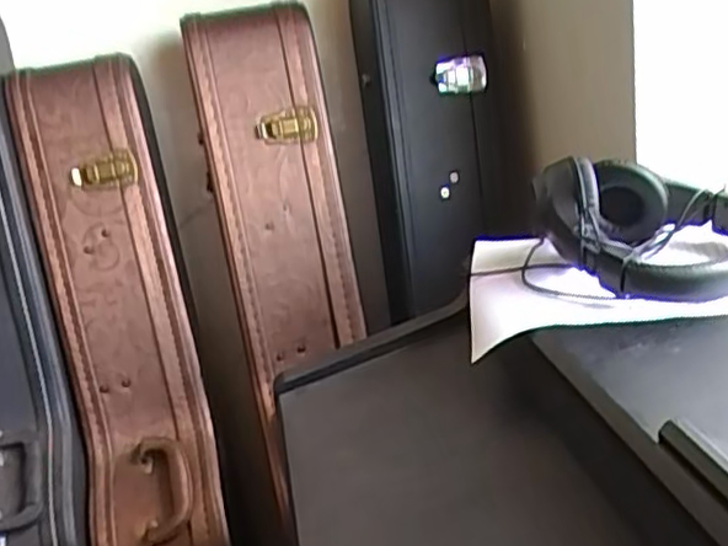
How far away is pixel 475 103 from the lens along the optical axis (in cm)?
114.5

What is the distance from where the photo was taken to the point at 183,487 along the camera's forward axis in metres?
0.99

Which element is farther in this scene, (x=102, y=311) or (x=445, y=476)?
(x=102, y=311)

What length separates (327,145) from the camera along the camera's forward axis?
43.03 inches

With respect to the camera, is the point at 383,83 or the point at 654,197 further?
the point at 383,83

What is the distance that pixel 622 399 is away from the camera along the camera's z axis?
1.557ft

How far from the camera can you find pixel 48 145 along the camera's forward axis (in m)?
1.01

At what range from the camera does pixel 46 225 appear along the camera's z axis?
101.6 cm

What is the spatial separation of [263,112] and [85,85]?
231mm

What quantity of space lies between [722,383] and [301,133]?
0.78 metres

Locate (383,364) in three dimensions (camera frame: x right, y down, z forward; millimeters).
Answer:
(18, 85, 735)

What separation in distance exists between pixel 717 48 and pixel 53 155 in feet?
2.58

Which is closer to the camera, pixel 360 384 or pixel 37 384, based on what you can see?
pixel 360 384

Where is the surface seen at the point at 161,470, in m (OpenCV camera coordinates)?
(-0.254, 0.248, 1.012)

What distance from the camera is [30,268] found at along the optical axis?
1.01m

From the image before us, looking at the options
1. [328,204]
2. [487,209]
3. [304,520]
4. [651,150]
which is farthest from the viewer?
[487,209]

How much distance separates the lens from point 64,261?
1.02 m

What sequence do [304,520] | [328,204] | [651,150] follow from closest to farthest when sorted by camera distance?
[304,520], [651,150], [328,204]

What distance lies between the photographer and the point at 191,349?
3.539ft

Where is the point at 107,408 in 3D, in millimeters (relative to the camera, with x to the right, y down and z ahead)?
(-326, 173, 1031)

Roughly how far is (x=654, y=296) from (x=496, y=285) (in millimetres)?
153

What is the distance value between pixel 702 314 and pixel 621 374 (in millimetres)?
126

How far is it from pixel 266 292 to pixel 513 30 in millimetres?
519
